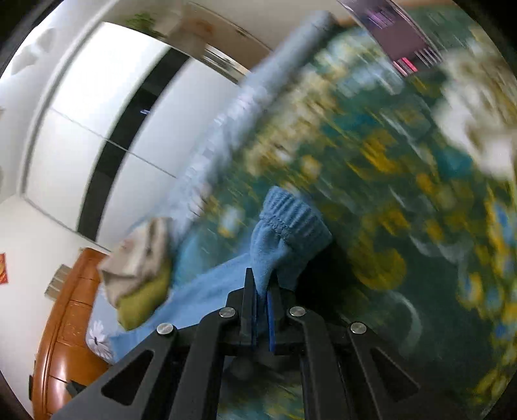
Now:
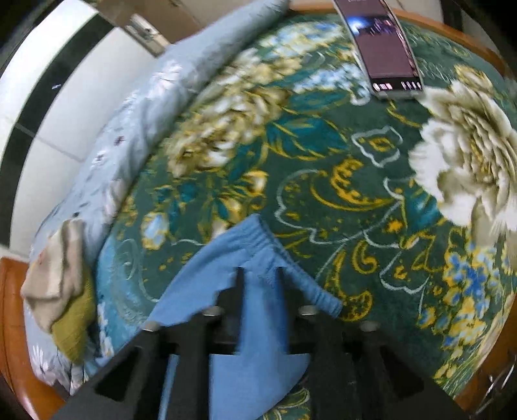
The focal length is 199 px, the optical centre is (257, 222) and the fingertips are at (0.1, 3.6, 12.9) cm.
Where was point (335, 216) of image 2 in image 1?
[373, 187]
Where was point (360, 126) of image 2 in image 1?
[395, 109]
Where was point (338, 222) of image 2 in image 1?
[376, 192]
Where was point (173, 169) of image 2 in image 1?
[251, 171]
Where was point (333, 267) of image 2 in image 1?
[368, 233]
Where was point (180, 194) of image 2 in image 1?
[255, 190]
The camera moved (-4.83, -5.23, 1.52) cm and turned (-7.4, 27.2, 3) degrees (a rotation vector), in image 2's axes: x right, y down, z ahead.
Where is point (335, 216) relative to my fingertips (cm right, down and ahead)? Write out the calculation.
In image 1: (373, 187)
Lens distortion: too large to triangulate
Depth by eye ≈ 16.9 cm
Right of the camera ≈ 6.9 cm
Down from the camera ≈ -0.6 cm
Offset = (right, down, depth) - fingertips = (6.9, -0.6, 16.9) - (0.1, 3.6, 12.9) = (6.8, -4.2, 4.0) cm
Between the fingers? no
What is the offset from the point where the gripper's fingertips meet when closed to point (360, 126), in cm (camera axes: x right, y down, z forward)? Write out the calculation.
In image 1: (395, 109)
Lens distortion: too large to triangulate
Depth by eye ≈ 17.9 cm
Right of the camera ≈ 11.3 cm
Down from the camera ≈ -10.6 cm
Offset = (right, down, depth) - fingertips = (11.3, -10.6, 17.9) - (0.1, 3.6, 12.9) = (11.2, -14.2, 5.0) cm
Between the fingers? no
